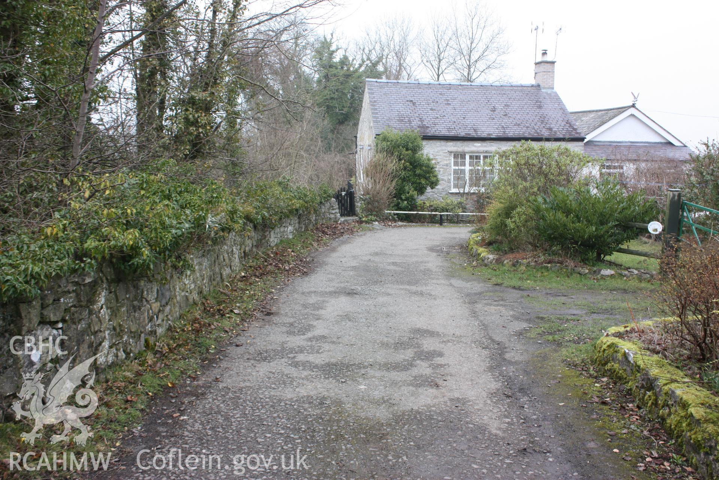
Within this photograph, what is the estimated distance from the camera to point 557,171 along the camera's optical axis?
12.6 m

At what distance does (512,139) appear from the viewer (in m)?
25.1

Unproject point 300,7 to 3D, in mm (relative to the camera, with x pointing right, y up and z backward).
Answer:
(-976, 3814, -8789)

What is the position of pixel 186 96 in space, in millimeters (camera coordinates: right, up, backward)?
(-3384, 2791, -10445)

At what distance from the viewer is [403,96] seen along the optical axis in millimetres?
26938

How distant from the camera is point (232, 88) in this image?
1111 centimetres

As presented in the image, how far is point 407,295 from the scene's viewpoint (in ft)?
30.1

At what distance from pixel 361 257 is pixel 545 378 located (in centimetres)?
790

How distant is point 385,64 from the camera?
134 ft

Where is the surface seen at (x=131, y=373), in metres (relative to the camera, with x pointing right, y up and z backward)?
(-2.09, -1.23, -4.91)

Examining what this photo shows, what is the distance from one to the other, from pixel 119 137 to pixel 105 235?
259 centimetres

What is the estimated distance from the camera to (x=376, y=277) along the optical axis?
34.9ft

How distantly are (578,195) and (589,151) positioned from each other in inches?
658

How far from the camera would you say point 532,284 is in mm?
10078

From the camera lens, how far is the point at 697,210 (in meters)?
11.5

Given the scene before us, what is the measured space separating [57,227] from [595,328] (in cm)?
632

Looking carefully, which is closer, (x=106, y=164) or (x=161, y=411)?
(x=161, y=411)

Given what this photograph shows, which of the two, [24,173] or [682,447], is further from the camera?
[24,173]

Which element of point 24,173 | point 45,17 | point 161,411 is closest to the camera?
point 161,411

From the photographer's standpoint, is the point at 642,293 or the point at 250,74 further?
the point at 250,74

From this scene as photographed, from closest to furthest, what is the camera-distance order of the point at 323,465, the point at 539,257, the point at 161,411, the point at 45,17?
the point at 323,465 → the point at 161,411 → the point at 45,17 → the point at 539,257

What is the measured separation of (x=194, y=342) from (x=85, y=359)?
1.84 meters

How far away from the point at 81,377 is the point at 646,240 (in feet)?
48.1
